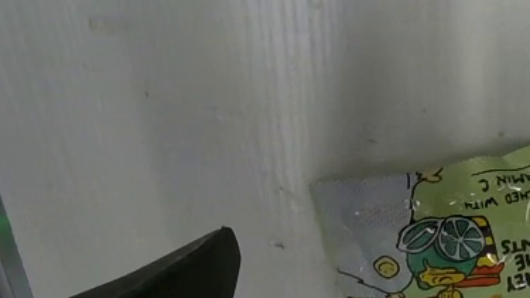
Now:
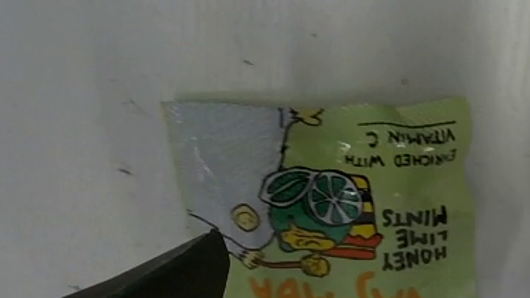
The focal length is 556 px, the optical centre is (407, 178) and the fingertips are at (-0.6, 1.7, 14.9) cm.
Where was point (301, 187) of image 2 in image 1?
[431, 233]
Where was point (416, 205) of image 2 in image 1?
[528, 232]
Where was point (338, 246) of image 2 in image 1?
[468, 277]
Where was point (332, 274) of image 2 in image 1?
out of view
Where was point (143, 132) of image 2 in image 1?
[293, 210]
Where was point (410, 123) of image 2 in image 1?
[514, 167]
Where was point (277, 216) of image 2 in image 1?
[414, 261]
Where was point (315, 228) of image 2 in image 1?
[447, 265]
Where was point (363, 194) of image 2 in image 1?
[484, 230]
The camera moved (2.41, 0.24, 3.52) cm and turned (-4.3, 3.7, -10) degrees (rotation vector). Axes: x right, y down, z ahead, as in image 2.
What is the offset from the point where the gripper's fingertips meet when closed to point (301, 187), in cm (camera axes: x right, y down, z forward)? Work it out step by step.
In image 1: (431, 233)
Lens distortion: small
Without the rotation = (431, 233) rotated by (4.3, -3.7, 10) degrees = (389, 191)
Parallax in x = 389 - 301 = 88 px
Pixels from centre = 389 - 407 = -18 px
Depth = (focal length · move right - pixels from centre · move ahead) / parallax = (556 · 2.41 - (-18) · 3.52) / 88 = (1339.96 - (-63.36)) / 88 = 1403.32 / 88 = 15.9 cm
Right of the camera = (x - centre x) · depth / focal length = (301 - 407) · 15.9 / 556 = -3.0 cm
Down from the camera = (y - centre y) · depth / focal length = (187 - 178) · 15.9 / 556 = 0.3 cm
From the fingertips = (right, down, depth) - fingertips = (-3.0, 0.3, 15.9) - (-0.6, 1.7, 14.9) = (-2.4, -1.4, 1.0) cm
Between the fingers? no
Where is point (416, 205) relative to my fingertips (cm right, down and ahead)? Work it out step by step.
In image 1: (528, 232)
Lens distortion: small
Without the rotation = (528, 232) rotated by (4.3, -3.7, 10) degrees = (483, 207)
Parallax in x = 483 - 416 = 67 px
Pixels from centre = 483 - 407 = 76 px
Depth = (focal length · move right - pixels from centre · move ahead) / parallax = (556 · 2.41 - 76 · 3.52) / 67 = (1339.96 - 267.52) / 67 = 1072.44 / 67 = 16.0 cm
Right of the camera = (x - centre x) · depth / focal length = (416 - 407) · 16.0 / 556 = 0.3 cm
Down from the camera = (y - centre y) · depth / focal length = (205 - 178) · 16.0 / 556 = 0.8 cm
From the fingertips = (right, down, depth) - fingertips = (0.3, 0.8, 16.0) - (-0.6, 1.7, 14.9) = (0.9, -0.9, 1.1) cm
Between the fingers? maybe
